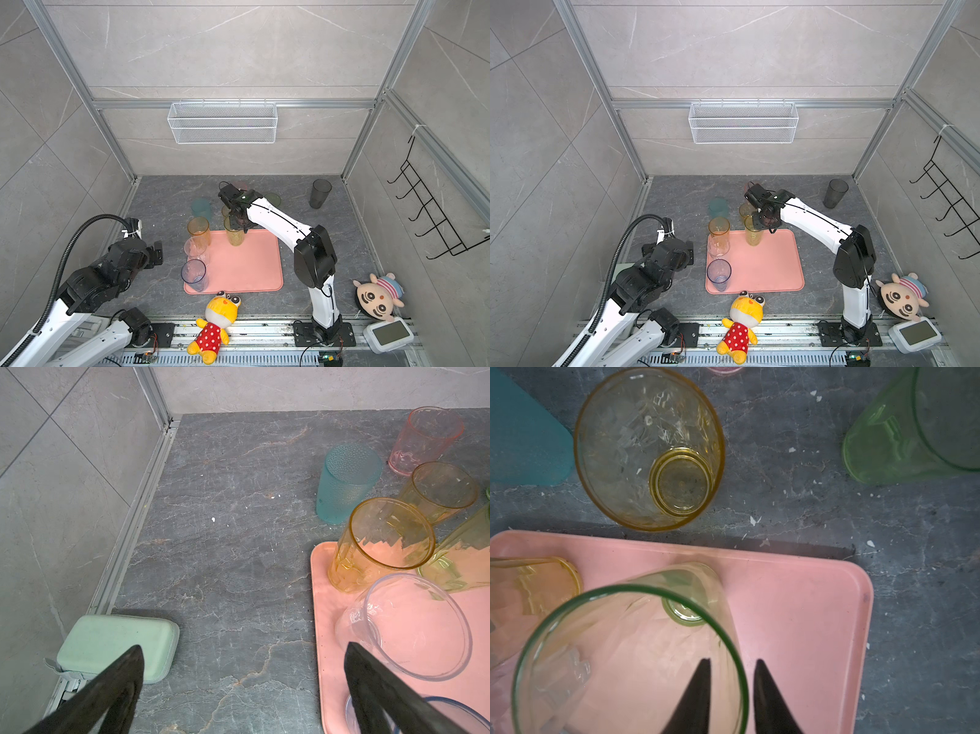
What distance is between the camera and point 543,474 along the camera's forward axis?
6.69 inches

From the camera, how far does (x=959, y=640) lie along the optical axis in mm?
232

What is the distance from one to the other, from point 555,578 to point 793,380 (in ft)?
0.908

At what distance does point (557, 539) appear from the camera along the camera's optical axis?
0.652 ft

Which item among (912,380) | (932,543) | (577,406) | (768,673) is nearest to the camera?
(768,673)

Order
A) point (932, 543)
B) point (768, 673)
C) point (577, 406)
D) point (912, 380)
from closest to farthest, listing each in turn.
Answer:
point (768, 673), point (912, 380), point (577, 406), point (932, 543)

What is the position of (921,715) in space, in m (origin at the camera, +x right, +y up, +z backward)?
(0.214, -0.177, -0.239)

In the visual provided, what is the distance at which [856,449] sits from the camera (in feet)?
0.581

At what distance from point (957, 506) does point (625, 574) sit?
34.9 centimetres

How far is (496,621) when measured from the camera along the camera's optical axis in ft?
0.405

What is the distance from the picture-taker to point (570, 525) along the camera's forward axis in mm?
203

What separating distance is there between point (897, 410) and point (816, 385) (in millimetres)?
104

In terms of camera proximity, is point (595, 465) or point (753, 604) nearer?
point (595, 465)

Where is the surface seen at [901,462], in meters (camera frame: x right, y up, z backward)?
(0.112, 0.056, -0.141)

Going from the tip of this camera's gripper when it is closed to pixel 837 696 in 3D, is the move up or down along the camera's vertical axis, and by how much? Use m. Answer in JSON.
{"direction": "down", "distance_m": 0.101}

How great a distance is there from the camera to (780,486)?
0.208 m

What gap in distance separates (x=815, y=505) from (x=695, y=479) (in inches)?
4.90

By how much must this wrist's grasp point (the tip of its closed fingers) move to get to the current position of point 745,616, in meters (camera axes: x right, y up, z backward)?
(0.013, -0.014, -0.121)

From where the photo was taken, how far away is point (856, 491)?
0.212 m

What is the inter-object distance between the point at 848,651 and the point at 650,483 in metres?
0.261

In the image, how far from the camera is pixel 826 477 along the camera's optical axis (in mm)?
209

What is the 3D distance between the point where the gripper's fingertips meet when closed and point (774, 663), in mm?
149

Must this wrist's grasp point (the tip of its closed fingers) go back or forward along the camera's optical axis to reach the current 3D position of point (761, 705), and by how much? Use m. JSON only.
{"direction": "back", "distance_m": 0.027}

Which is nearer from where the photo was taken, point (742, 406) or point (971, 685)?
point (742, 406)

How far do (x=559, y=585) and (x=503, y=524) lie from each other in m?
0.095

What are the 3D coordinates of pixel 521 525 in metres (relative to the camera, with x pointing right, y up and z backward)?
(-0.212, 0.023, -0.201)

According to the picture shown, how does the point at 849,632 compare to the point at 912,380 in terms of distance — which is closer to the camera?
the point at 912,380
